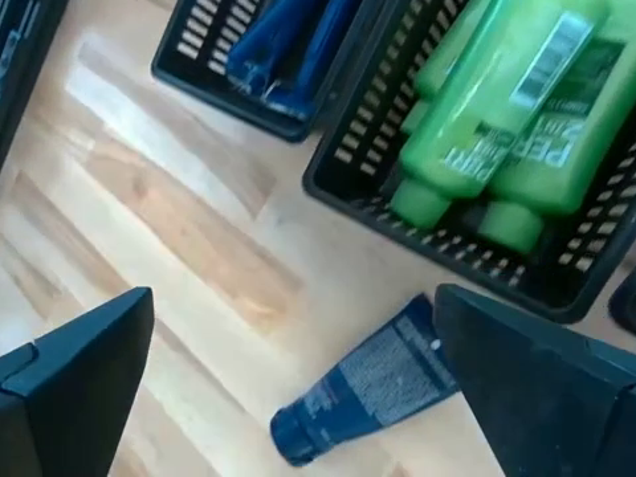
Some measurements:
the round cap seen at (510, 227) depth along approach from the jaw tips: 68 mm
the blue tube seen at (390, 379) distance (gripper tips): 122 mm
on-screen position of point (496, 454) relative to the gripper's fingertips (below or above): Below
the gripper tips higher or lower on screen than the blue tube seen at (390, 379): Higher
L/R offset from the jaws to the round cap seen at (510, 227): Right: 89 mm
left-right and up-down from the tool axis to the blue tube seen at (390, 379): Right: 51 mm, down: 81 mm
